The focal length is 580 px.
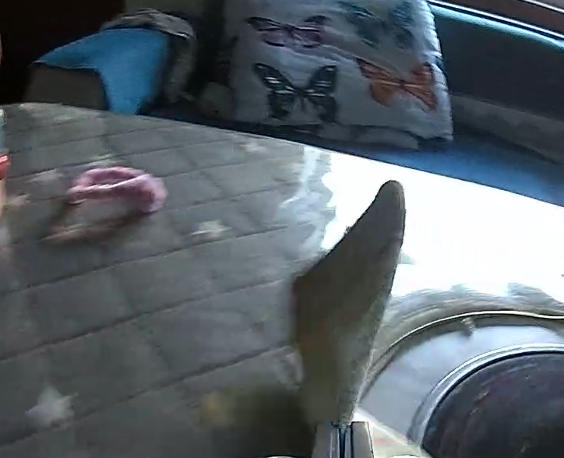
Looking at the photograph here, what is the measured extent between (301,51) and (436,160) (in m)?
0.466

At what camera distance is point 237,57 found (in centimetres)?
154.5

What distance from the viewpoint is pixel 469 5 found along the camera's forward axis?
1931mm

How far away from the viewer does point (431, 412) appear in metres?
0.273

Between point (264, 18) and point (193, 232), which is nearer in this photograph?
point (193, 232)

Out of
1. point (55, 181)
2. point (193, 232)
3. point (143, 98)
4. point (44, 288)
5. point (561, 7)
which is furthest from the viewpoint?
point (561, 7)

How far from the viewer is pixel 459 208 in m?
0.482

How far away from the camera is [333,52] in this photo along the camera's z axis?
1524mm

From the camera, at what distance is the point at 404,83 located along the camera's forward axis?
5.016 ft

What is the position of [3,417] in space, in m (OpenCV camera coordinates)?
(-0.131, 0.082, 0.235)

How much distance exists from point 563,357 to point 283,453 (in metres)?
0.193

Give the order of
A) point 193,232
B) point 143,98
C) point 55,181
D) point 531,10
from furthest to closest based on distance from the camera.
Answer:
1. point 531,10
2. point 143,98
3. point 55,181
4. point 193,232

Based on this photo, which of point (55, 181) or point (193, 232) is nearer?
point (193, 232)

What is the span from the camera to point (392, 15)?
1556 millimetres

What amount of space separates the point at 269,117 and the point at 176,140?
0.957 meters

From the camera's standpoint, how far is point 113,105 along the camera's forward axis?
129.1 centimetres

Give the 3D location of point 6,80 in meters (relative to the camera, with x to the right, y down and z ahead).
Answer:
(-1.260, -0.699, 2.375)

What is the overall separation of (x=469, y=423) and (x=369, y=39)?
1428 mm

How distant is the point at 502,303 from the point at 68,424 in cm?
27.5

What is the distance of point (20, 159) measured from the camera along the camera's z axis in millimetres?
469

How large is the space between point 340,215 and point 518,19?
1.862m

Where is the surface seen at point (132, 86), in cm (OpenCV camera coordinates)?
(-37.3, -35.7, 138.1)
